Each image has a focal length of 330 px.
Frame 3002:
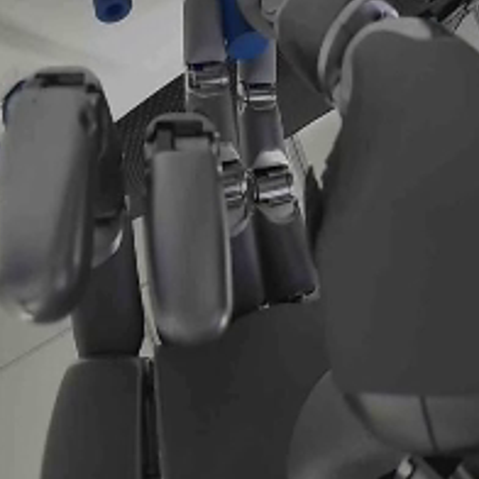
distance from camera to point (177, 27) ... 17 cm.
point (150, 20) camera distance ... 15 cm.
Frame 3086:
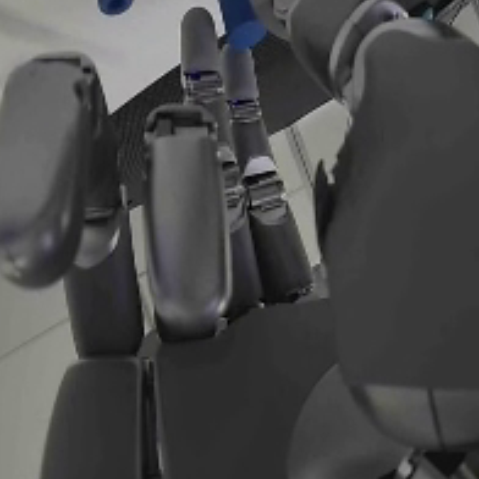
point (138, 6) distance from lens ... 15 cm.
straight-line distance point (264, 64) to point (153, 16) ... 21 cm.
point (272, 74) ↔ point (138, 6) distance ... 27 cm.
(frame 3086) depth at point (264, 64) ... 35 cm.
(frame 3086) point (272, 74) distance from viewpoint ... 39 cm.
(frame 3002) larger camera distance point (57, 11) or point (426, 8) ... Point (426, 8).
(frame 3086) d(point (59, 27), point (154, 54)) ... 9 cm.
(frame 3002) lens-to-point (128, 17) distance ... 14 cm.
